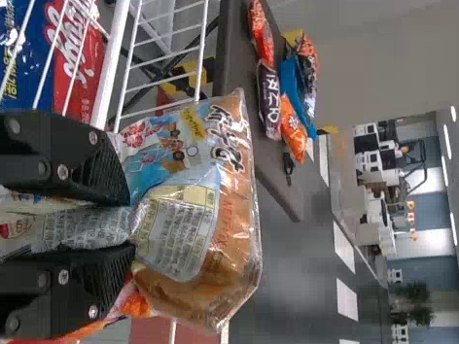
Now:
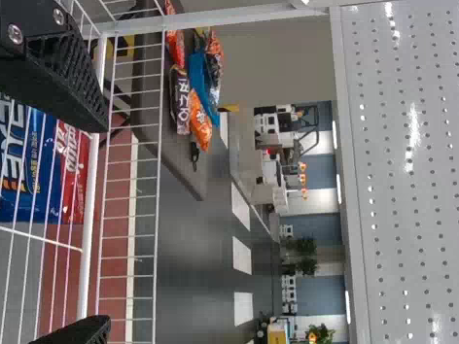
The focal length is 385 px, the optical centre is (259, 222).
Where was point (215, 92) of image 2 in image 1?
[310, 101]
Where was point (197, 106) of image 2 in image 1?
[290, 111]
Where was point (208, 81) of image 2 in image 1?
[301, 87]
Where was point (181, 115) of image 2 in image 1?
[270, 115]
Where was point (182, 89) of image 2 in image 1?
[271, 87]
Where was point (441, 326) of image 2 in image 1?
out of view
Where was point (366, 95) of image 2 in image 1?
out of view
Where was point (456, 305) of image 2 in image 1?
out of view
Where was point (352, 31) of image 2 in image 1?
out of view
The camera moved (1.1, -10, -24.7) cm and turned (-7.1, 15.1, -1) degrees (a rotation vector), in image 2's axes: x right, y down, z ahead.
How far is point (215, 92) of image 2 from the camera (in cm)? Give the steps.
Same point in image 1: (310, 101)
Lens distortion: small
Without the rotation = (310, 101) rotated by (7.1, -15.1, 1) degrees = (210, 46)
Shift in y = 46 - 92 = -46 px
Pixels from centre = 46 - 222 = -176 px
Depth = (focal length × move down - pixels from centre × move ahead) / shift = (385 × (-10) - (-176) × (-24.7)) / (-46) = (-3850 - 4347.2) / (-46) = -8197.2 / (-46) = 178.2 cm
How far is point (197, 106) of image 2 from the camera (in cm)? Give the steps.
Same point in image 1: (290, 111)
Lens distortion: small
Without the rotation = (290, 111) rotated by (7.1, -15.1, 1) degrees = (189, 55)
Shift in y = 55 - 106 = -51 px
Pixels from centre = 55 - 222 = -167 px
Depth = (focal length × move down - pixels from centre × move ahead) / shift = (385 × (-10) - (-167) × (-24.7)) / (-51) = (-3850 - 4124.9) / (-51) = -7974.9 / (-51) = 156.4 cm
